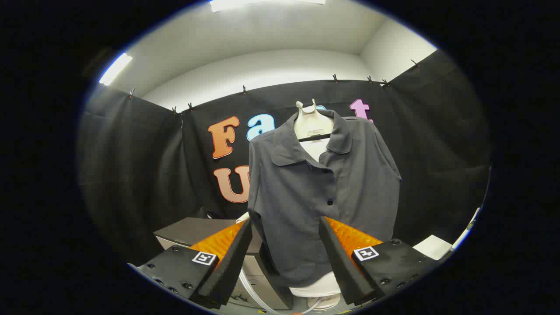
| closer to viewer the spot at pixel (x=361, y=68) vs the grey shirt @ (x=321, y=192) | the grey shirt @ (x=321, y=192) |
| the spot at pixel (x=168, y=197) camera range | 0.78 m |
| far object the spot at pixel (x=181, y=207) vs the spot at pixel (x=347, y=79) | the spot at pixel (x=347, y=79) |
| real distance the grey shirt @ (x=321, y=192) to the spot at pixel (x=347, y=79) | 1.32 m |
| estimated 3D distance, the spot at pixel (x=345, y=123) to the spot at pixel (x=168, y=197) | 1.25 m |
